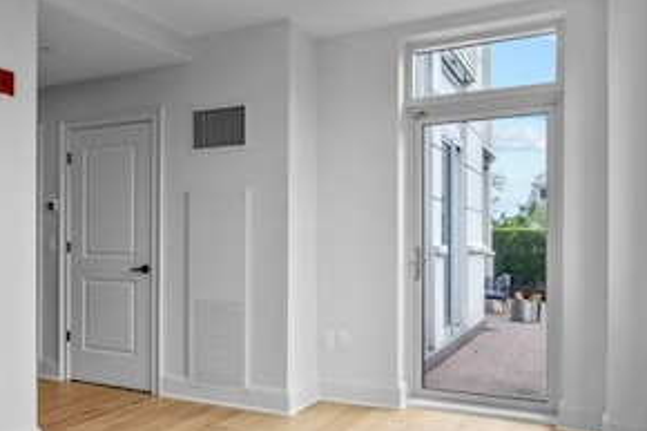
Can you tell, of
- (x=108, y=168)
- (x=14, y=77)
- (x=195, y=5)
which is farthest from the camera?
(x=108, y=168)

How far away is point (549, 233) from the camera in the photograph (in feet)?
15.3

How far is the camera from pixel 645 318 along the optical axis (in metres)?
4.15

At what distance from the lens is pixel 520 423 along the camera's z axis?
444 cm

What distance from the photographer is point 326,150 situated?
5.03 m

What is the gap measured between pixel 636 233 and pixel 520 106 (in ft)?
3.52

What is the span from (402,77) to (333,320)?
1.75m

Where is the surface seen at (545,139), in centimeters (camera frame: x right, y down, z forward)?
(133, -46, 473)

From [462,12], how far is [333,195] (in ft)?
4.64

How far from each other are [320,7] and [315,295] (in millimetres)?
1943

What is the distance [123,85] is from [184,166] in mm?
847

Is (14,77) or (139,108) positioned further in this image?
(139,108)

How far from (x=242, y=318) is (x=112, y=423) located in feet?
3.76

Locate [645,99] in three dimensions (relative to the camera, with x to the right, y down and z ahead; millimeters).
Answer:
(1680, -604, 4212)

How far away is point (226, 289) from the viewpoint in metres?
4.67

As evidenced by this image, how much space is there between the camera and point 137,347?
4.92 metres

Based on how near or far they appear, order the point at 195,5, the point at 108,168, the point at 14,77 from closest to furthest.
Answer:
the point at 14,77 < the point at 195,5 < the point at 108,168

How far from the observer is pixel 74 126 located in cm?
523

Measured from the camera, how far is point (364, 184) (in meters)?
4.93

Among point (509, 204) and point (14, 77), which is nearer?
point (14, 77)

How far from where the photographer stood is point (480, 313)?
5.13 meters

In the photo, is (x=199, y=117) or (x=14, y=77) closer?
(x=14, y=77)

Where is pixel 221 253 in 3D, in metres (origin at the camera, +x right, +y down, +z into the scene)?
(-0.72, 0.27, 4.70)
